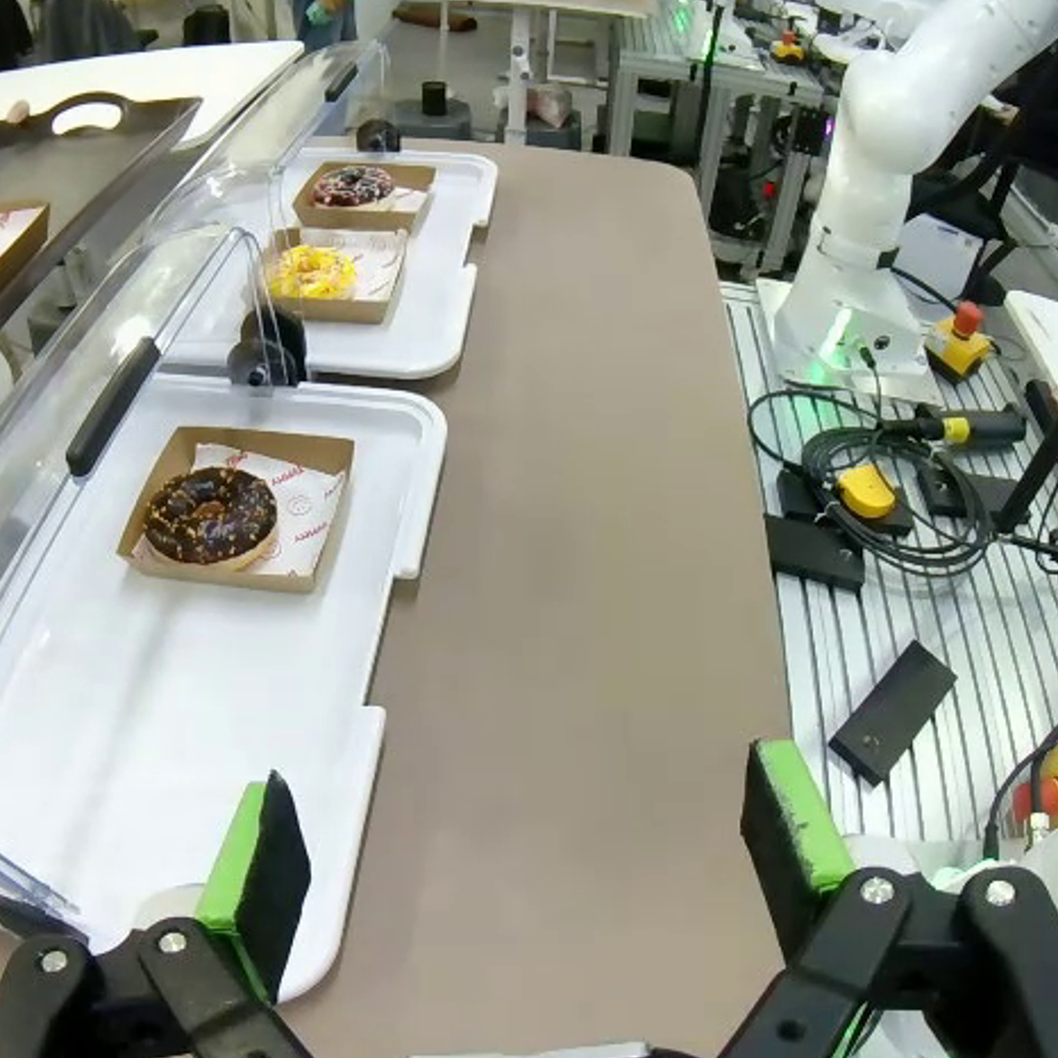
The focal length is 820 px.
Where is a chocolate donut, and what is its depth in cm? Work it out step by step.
Location: (214, 516)
Edge pixels: (146, 516), (275, 516)
Apparent size = 275 - 146 = 129 px
Actual size ~ 9.1 cm
Distance = focal length * actual size / apparent size = 820 * 9.1 / 129 = 57.8 cm
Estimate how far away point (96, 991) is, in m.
0.085
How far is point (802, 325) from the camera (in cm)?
95.5
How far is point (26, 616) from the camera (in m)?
0.524
